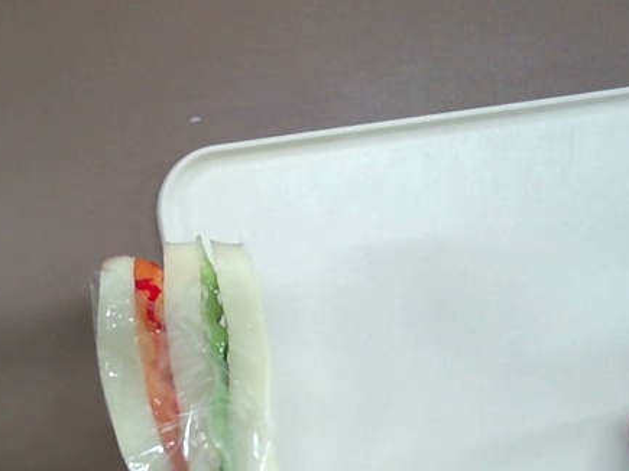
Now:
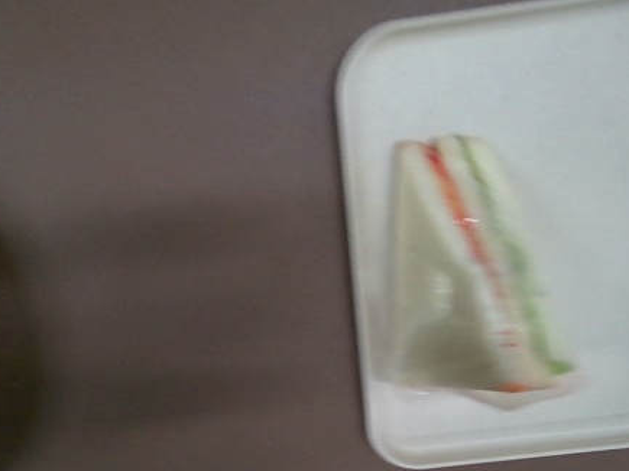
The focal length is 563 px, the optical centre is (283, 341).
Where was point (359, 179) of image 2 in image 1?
hidden
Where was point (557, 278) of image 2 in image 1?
[404, 387]
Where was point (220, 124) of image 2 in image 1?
[46, 244]
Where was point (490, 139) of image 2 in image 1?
[320, 253]
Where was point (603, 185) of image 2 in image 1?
[437, 294]
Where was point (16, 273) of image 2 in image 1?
out of view
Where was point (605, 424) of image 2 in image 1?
out of view
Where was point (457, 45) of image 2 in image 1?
[277, 166]
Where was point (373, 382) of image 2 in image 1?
out of view
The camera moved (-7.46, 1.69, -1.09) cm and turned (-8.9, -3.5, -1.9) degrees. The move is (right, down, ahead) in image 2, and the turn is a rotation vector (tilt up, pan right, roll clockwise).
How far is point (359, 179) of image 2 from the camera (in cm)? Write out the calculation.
In image 1: hidden, so can't triangulate
Depth by eye ≈ 32.3 cm
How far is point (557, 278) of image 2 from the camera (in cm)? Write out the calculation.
In image 1: (404, 387)
Lens distortion: small
With the camera's turn undone = (404, 387) rotated by (8.9, 3.5, 1.9) degrees = (440, 304)
Disparity in x = 440 − 557 = -117 px
Pixels from centre = 440 − 283 = 157 px
Depth = (focal length × move right − pixels from centre × move ahead) / disparity = (563 × (-7.46) − 157 × (-1.09)) / (-117) = (-4199.98 − (-171.13)) / (-117) = -4028.85 / (-117) = 34.4 cm
